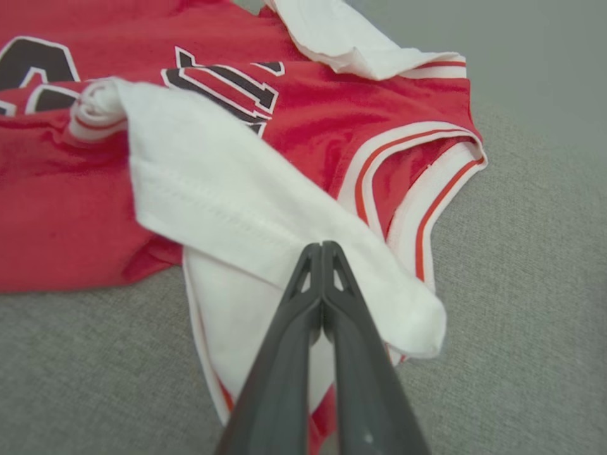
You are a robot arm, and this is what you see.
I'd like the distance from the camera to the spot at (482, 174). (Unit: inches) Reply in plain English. The estimated depth of the spot at (482, 174) from the camera is 8.0 in.
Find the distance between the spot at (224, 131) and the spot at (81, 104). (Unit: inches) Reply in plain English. The distance of the spot at (224, 131) from the spot at (81, 104) is about 1.9 in.
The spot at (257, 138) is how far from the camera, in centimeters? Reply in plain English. Relative to the camera, the spot at (257, 138) sits at a depth of 10.3 cm.
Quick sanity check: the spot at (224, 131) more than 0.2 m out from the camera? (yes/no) No.
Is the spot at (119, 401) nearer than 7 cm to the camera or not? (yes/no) No.
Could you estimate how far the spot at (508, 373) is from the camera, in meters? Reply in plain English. Looking through the camera, the spot at (508, 373) is about 0.143 m away.
